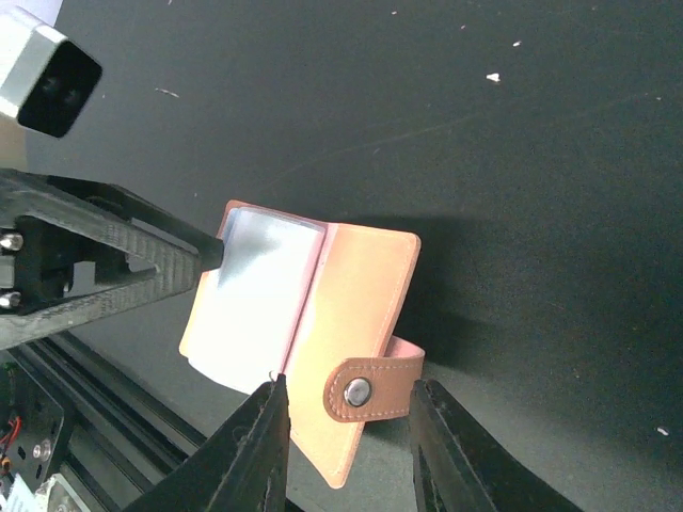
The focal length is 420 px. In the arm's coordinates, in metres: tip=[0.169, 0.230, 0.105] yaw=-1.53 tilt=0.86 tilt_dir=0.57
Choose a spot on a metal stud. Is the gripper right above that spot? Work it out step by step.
Metal stud: pixel (359, 389)
Where the gripper would land: (468, 387)
Error right in the picture ≈ -0.018 m
Error up in the picture ≈ 0.001 m
Picture right, in the arm's axes = (cos(yaw), sin(yaw)) = (cos(-1.53), sin(-1.53)) = (0.041, -0.999)
Picture up, in the arm's axes = (-sin(yaw), cos(yaw)) = (0.999, 0.041)
Move = error right × picture right + error up × picture up = -0.018 × (0.041, -0.999) + 0.001 × (0.999, 0.041) = (0.000, 0.018) m
Target = tip + move = (0.169, 0.230) + (0.000, 0.018) = (0.169, 0.248) m
Distance to move = √(0.000² + 0.018²) = 0.018 m
Lined up (within 0.02 m)? 0.018 < 0.02, so yes
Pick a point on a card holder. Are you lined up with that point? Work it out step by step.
Card holder: pixel (345, 330)
Where the gripper would land: (468, 387)
Error right in the picture ≈ -0.043 m
Error up in the picture ≈ 0.024 m
Picture right, in the arm's axes = (cos(yaw), sin(yaw)) = (cos(-1.53), sin(-1.53)) = (0.041, -0.999)
Picture up, in the arm's axes = (-sin(yaw), cos(yaw)) = (0.999, 0.041)
Move = error right × picture right + error up × picture up = -0.043 × (0.041, -0.999) + 0.024 × (0.999, 0.041) = (0.022, 0.044) m
Target = tip + move = (0.169, 0.230) + (0.022, 0.044) = (0.191, 0.274) m
Distance to move = √(0.022² + 0.044²) = 0.049 m
Lined up (within 0.02 m)? 0.049 ≥ 0.02, so no
